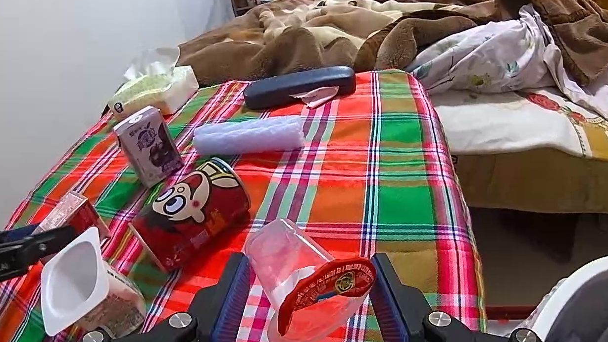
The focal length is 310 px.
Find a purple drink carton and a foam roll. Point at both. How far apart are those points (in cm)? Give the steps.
Purple drink carton: pixel (145, 142), depth ≈ 27.1 cm
Foam roll: pixel (272, 134), depth ≈ 28.0 cm
Gap across the image ≈ 12.7 cm
Depth gap = 28.0 - 27.1 = 0.9 cm
Total distance = √(gap across the image² + depth gap²) = √(12.7² + 0.9²) = 12.7 cm
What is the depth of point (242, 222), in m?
0.24
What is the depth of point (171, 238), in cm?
18.6
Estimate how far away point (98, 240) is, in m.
0.16
